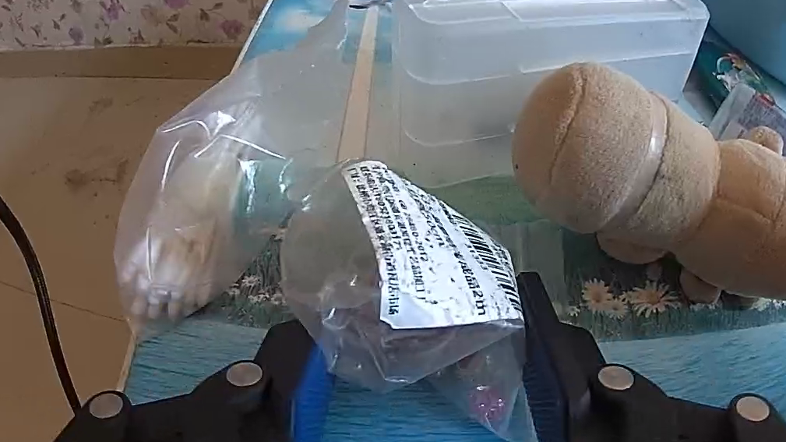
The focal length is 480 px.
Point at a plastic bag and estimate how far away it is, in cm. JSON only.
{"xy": [395, 284], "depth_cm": 8.2}
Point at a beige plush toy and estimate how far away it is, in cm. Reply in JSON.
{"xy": [611, 161], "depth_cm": 10.7}
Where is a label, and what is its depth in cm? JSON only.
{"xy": [443, 270], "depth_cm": 8.8}
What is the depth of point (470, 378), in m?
0.096
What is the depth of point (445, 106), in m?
0.135
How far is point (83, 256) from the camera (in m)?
0.698
